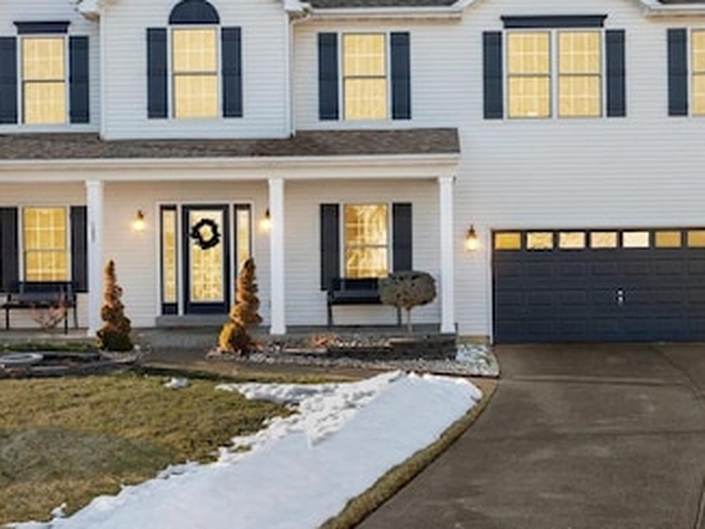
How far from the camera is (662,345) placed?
51.9 feet

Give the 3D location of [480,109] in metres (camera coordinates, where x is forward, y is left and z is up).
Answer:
(16.55, -2.43, 2.93)

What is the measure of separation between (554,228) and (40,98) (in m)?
10.3

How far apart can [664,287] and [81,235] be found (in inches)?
445

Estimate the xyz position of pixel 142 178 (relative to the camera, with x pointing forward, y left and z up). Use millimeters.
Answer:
(16006, 3693, 1517)

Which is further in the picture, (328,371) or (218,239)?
(218,239)

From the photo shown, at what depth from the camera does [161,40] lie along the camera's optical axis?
1682 cm

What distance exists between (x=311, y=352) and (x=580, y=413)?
501 centimetres

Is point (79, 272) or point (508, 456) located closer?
point (508, 456)

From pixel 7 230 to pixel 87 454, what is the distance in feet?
34.6

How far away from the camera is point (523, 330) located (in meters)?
16.6

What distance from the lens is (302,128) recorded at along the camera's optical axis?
16954 mm

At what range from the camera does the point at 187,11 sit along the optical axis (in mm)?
16777

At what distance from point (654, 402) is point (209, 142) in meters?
9.56

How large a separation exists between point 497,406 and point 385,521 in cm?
422

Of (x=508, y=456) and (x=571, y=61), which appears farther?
(x=571, y=61)

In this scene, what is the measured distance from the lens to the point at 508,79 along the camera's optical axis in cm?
1652

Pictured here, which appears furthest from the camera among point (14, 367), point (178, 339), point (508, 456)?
point (178, 339)

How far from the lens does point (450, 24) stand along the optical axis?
54.5 feet

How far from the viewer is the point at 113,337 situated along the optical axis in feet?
45.6

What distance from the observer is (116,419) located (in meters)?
9.74

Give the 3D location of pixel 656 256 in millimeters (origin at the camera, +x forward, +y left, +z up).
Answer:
(16384, -5775, 143)

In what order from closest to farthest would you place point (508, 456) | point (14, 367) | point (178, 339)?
point (508, 456) < point (14, 367) < point (178, 339)
